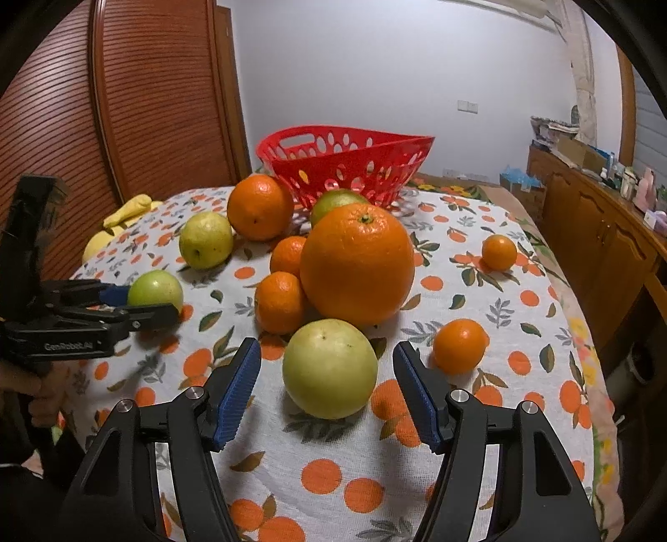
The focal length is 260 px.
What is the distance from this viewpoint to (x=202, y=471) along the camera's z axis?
0.041 m

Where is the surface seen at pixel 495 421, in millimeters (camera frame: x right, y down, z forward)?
(56, 48, 61)

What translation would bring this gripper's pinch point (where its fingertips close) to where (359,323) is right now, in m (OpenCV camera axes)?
(0.019, -0.008, 0.026)

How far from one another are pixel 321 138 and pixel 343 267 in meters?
0.387

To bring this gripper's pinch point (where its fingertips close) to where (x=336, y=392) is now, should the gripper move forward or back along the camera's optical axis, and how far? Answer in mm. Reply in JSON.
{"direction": "back", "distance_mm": 24}

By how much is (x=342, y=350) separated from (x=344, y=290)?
40 millimetres

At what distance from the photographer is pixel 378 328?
0.181 metres

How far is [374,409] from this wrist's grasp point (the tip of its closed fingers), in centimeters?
4.9

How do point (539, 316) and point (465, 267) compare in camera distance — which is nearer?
point (539, 316)

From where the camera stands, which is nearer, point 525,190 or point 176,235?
point 176,235

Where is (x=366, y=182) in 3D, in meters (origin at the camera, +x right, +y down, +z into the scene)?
(0.041, -0.098, 0.252)

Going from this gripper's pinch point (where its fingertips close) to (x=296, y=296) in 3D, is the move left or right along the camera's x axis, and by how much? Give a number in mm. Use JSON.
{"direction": "left", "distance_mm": 21}

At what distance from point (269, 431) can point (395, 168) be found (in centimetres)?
25.5

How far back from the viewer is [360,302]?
144 millimetres

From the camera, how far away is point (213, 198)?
1.471 feet

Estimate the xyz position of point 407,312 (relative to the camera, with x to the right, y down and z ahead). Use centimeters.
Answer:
(6.2, 2.8, 19.1)

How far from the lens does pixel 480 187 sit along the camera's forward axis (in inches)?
45.22

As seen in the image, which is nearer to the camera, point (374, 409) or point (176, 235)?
point (374, 409)

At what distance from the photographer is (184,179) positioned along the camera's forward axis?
3.273 ft

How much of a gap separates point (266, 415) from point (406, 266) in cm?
12.0

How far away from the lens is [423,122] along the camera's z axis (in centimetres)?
168.3

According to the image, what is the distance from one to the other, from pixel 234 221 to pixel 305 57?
7.169 feet

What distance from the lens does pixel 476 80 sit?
128.0cm

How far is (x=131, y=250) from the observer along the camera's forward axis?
1.058ft

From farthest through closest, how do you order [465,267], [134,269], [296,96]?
[296,96]
[134,269]
[465,267]

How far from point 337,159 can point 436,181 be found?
1.212 metres

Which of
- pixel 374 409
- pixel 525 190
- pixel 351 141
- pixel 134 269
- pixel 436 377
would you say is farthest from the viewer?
pixel 525 190
